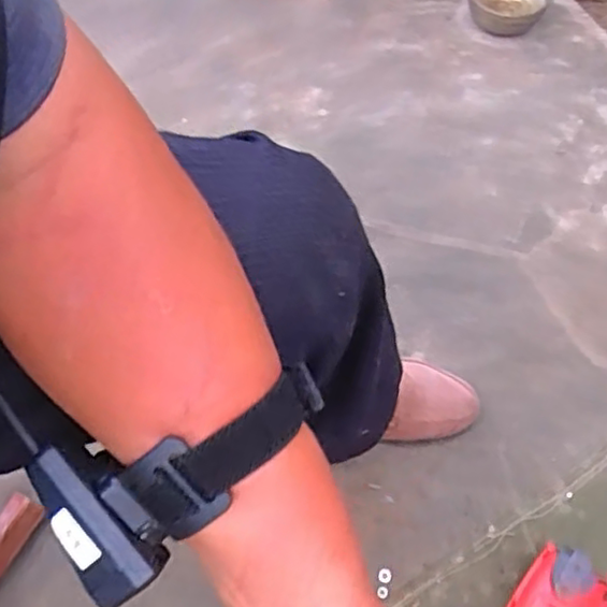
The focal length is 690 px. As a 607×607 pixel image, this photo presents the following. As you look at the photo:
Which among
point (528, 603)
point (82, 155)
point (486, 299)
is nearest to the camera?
point (82, 155)

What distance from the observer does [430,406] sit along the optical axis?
72.8 cm

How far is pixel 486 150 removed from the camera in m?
0.949

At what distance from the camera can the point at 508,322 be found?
2.715ft

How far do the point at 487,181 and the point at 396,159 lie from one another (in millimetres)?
129

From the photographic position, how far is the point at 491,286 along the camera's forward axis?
85.1 centimetres

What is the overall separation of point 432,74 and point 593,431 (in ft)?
1.900

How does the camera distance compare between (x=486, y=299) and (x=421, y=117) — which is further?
(x=421, y=117)

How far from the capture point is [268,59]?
1073 mm

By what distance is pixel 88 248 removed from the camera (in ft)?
0.796

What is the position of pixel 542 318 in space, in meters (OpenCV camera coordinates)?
(0.291, 0.018, 0.824)

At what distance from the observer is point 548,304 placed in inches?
32.76

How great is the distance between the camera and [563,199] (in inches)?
35.77

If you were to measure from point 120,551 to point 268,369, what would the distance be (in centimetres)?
9.5

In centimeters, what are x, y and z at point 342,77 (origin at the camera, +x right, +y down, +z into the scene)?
(6.0, -34.0, 103.8)

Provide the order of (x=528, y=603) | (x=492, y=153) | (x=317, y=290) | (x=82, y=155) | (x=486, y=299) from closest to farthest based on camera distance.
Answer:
1. (x=82, y=155)
2. (x=317, y=290)
3. (x=528, y=603)
4. (x=486, y=299)
5. (x=492, y=153)

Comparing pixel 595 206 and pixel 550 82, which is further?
pixel 550 82

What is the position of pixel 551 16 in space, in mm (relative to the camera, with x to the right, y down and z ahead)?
(384, -443, 1039)

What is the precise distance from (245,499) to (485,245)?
2.261ft

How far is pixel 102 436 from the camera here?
27.9 cm

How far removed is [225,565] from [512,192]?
76.7 centimetres

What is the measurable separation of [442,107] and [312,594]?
0.857 metres

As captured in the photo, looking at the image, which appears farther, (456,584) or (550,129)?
(550,129)
